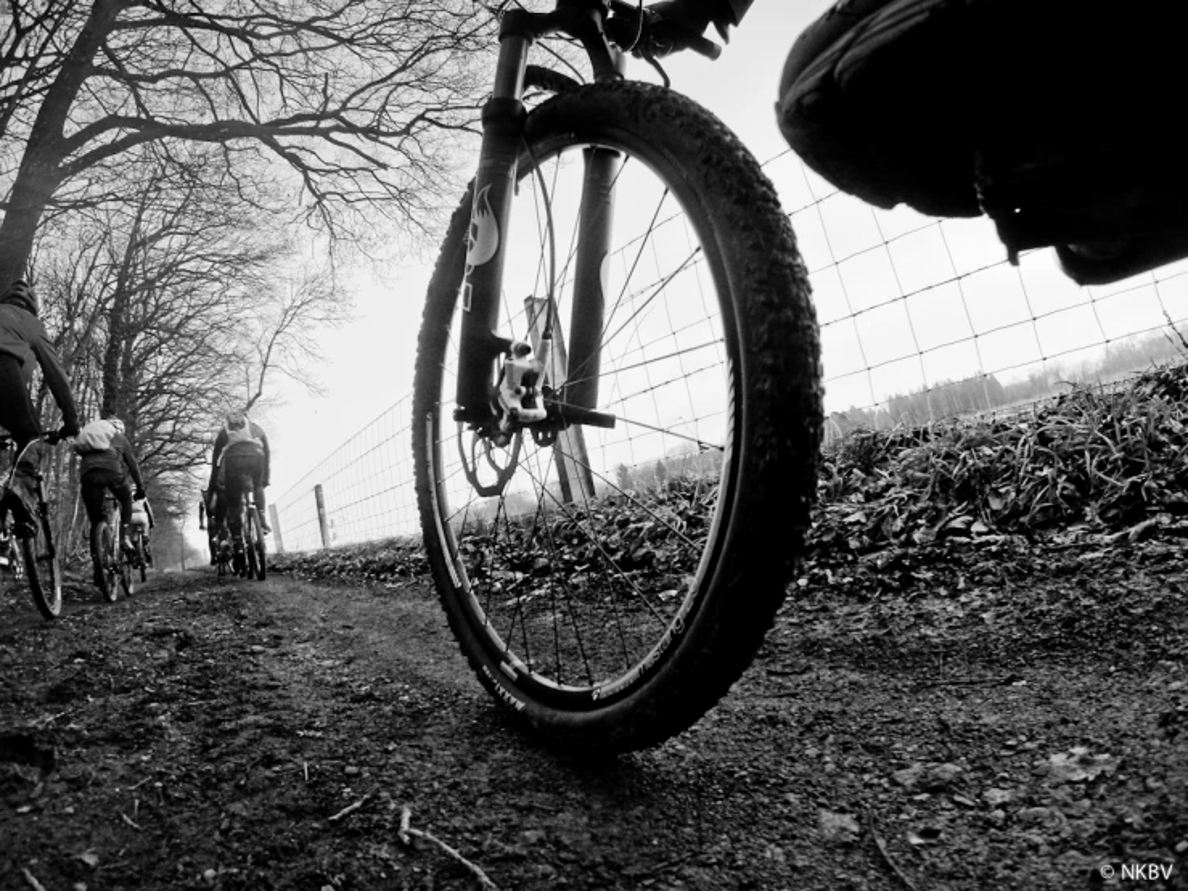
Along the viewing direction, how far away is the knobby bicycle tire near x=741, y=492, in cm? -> about 77.3 centimeters
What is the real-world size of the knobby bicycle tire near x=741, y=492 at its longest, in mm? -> about 634 millimeters
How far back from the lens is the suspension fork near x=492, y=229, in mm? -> about 1038 millimeters
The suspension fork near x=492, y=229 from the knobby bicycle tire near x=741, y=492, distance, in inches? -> about 18.6 inches
